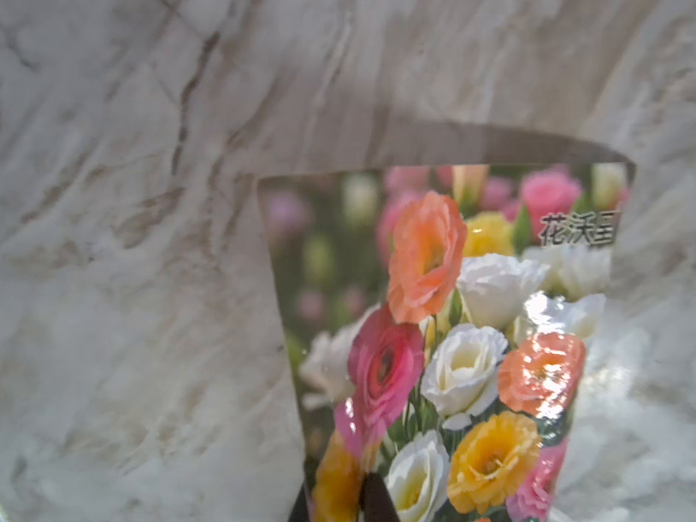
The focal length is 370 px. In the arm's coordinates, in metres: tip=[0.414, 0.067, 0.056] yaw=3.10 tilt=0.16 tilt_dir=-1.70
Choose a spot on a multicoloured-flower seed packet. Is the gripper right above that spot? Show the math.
Multicoloured-flower seed packet: at (443, 269)
Where the gripper would land: (348, 493)
Gap right in the image ≈ 0.027 m
Gap up in the image ≈ 0.048 m
Image right, in the arm's axes = (cos(yaw), sin(yaw)) = (cos(3.10), sin(3.10)) = (-0.999, 0.042)
Image up, in the arm's axes = (-sin(yaw), cos(yaw)) = (-0.042, -0.999)
Move = gap right * image right + gap up * image up = 0.027 * (-0.999, 0.042) + 0.048 * (-0.042, -0.999) = (-0.029, -0.047) m
Goal = tip + move = (0.414, 0.067) + (-0.029, -0.047) = (0.385, 0.020) m
Length of the move = sqrt((-0.029)^2 + (-0.047)^2) = 0.055 m
Lined up (within 0.02 m)? 0.055 >= 0.02, so no
